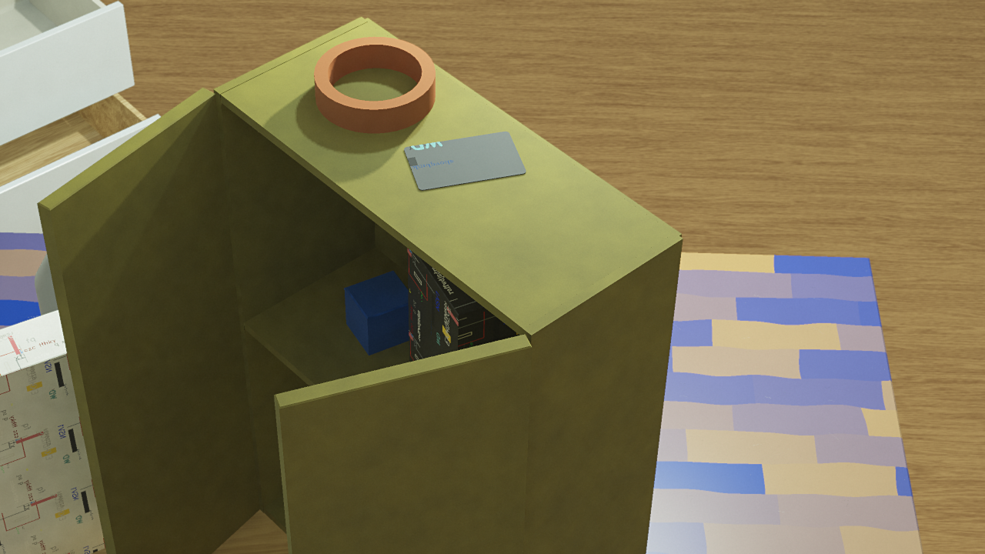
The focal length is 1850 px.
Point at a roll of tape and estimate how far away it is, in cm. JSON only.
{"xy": [375, 111], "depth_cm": 145.5}
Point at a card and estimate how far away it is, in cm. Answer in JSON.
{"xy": [464, 161], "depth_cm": 144.6}
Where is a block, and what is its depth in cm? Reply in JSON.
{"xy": [378, 312], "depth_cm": 162.6}
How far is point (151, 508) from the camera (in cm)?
169.5
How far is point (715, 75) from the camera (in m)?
3.798
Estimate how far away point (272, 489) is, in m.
1.852
